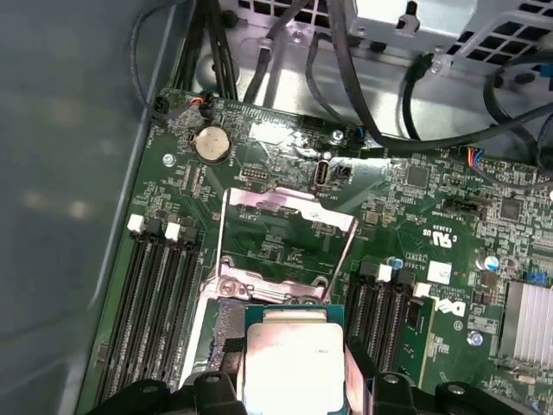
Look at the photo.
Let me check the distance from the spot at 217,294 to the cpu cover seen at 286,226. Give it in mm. ~55 millimeters
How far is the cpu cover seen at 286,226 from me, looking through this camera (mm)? Its depth is about 200 millimeters.
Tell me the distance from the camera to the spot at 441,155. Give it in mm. 205 millimeters or so.
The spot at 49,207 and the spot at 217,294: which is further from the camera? It would be the spot at 217,294.
